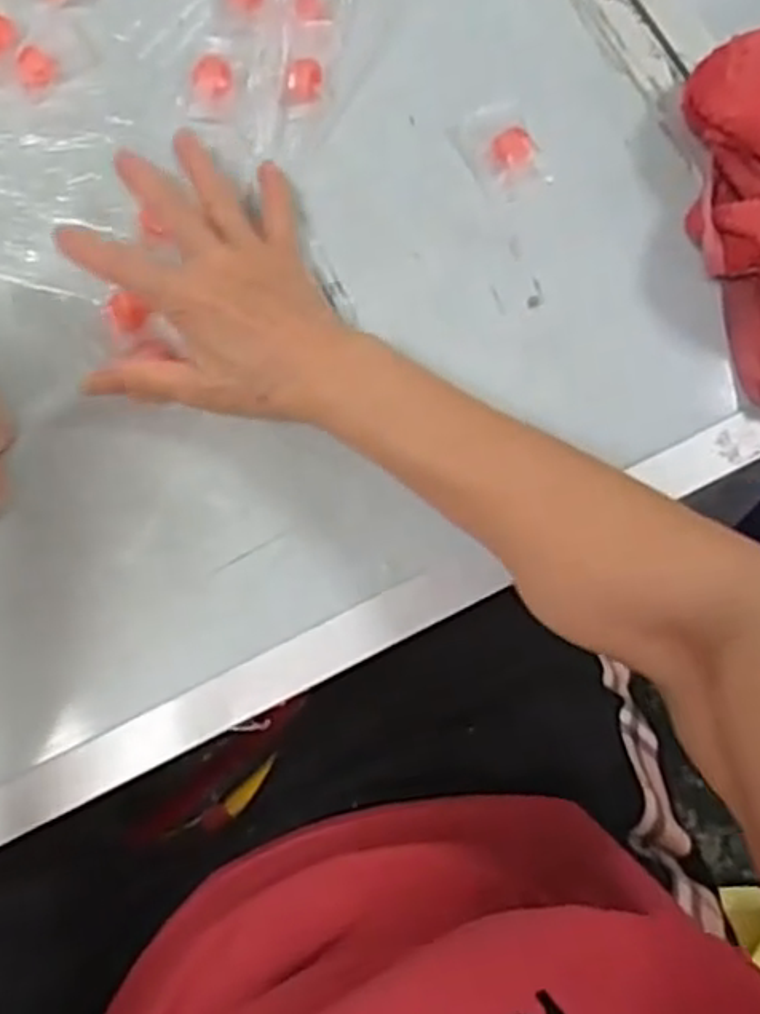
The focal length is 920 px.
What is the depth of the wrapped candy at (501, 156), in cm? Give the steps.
Edge pixels: (480, 107), (522, 192)
True size ≈ 5.2 cm
Size in pixels = √((522 - 480)² + (192 - 107)²) = 95 px
Depth = focal length · true size / size in pixels = 920 · 5.2 / 95 = 50.4 cm
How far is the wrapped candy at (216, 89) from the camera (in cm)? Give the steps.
Edge pixels: (211, 52), (211, 119)
True size ≈ 3.7 cm
Size in pixels = 119 - 52 = 67 px
Depth = focal length · true size / size in pixels = 920 · 3.7 / 67 = 50.8 cm
